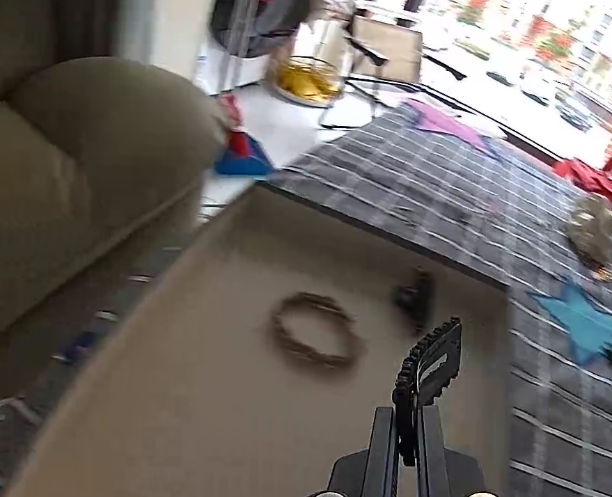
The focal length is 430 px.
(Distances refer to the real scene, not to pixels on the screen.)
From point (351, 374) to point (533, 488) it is 132 mm.
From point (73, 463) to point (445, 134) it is 607 mm.
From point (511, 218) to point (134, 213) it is 456 mm.
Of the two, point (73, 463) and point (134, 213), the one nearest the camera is point (73, 463).
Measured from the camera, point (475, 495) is 65 mm away.
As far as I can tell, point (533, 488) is 198 mm from the camera.
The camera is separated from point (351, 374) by 238 mm.
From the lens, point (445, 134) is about 607 mm away.
